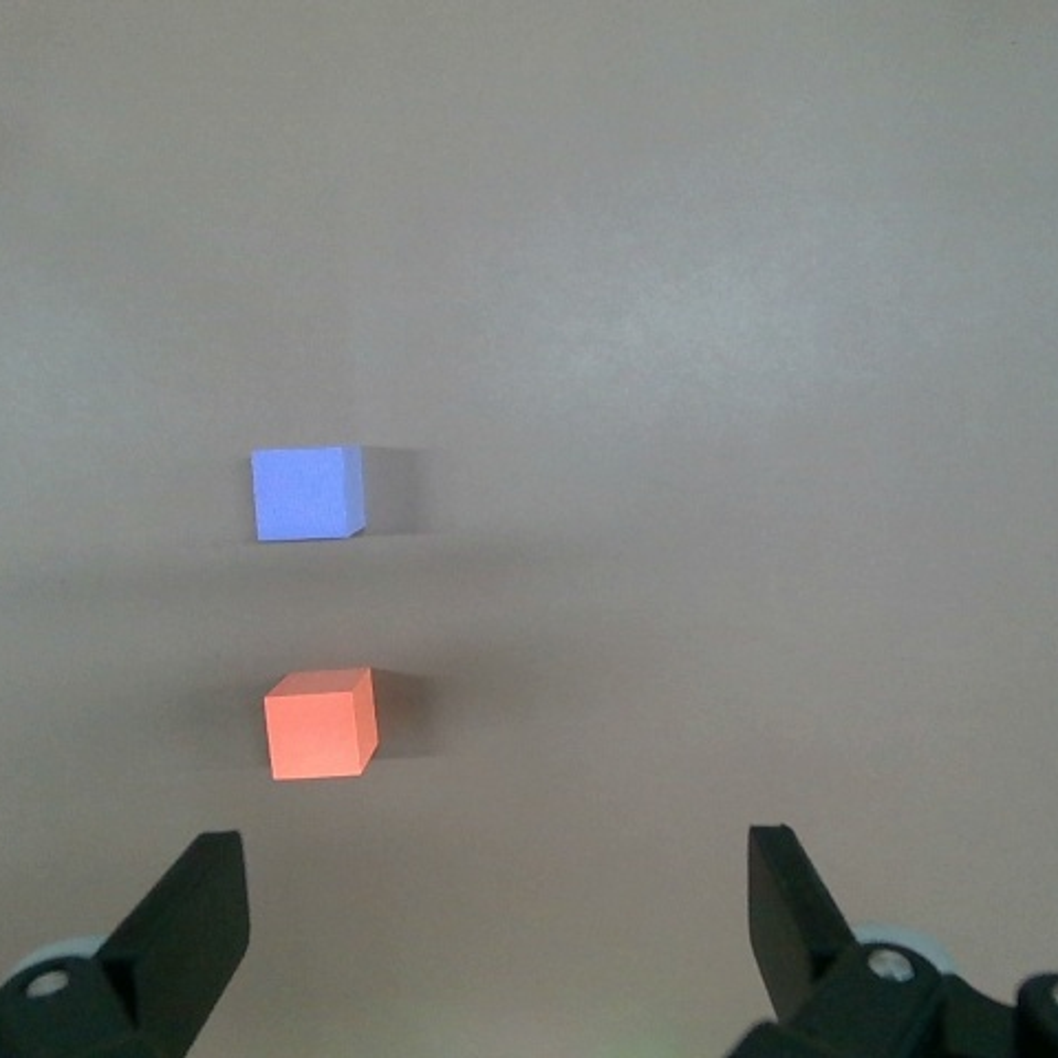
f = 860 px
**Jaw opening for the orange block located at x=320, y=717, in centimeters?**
roughly 7.5 centimeters

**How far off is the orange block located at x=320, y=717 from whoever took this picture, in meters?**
roughly 0.586 meters

